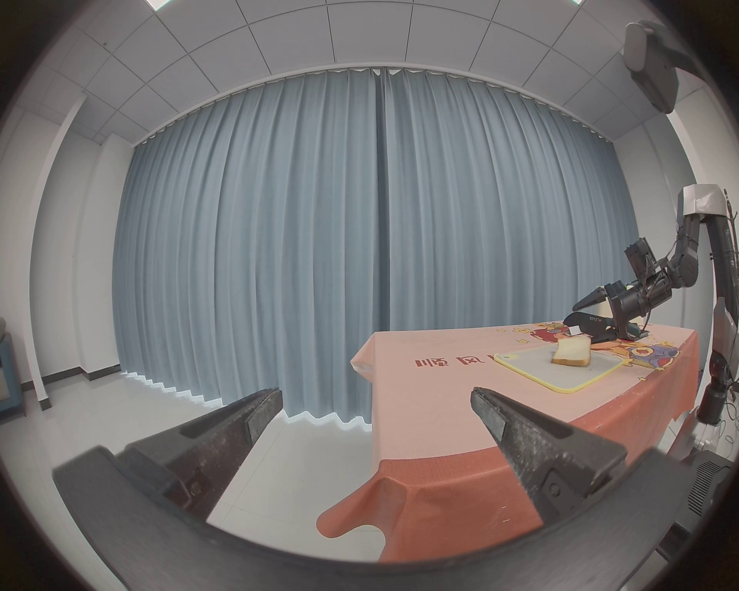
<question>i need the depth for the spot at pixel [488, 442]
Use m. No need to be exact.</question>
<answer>Roughly 0.15m.</answer>
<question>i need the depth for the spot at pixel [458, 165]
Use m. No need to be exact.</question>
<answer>Roughly 1.18m.</answer>
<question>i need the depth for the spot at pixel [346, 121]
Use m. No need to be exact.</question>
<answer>Roughly 1.16m.</answer>
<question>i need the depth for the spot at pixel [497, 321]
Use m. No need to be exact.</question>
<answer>Roughly 1.19m.</answer>
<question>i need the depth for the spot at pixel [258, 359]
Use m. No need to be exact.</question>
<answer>Roughly 1.21m.</answer>
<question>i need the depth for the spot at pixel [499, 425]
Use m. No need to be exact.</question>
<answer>Roughly 0.07m.</answer>
